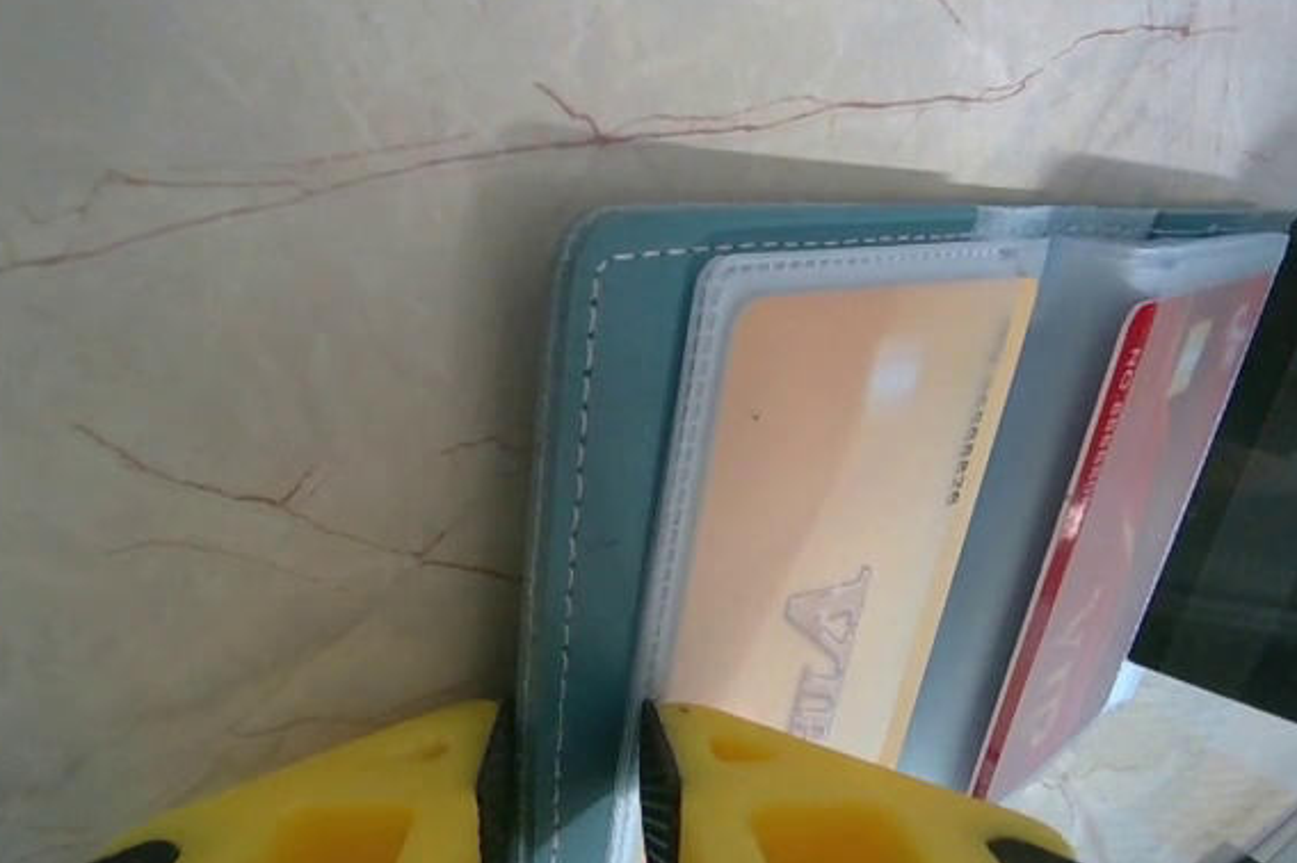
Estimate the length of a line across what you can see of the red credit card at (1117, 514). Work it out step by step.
Actual size ≈ 8.4 cm
Opposite edges: (1013, 789), (1204, 287)
Size in the image = sqrt((1204 - 1013)^2 + (789 - 287)^2) = 537 px
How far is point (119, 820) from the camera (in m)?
0.07
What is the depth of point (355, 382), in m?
0.07
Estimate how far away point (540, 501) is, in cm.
7.7
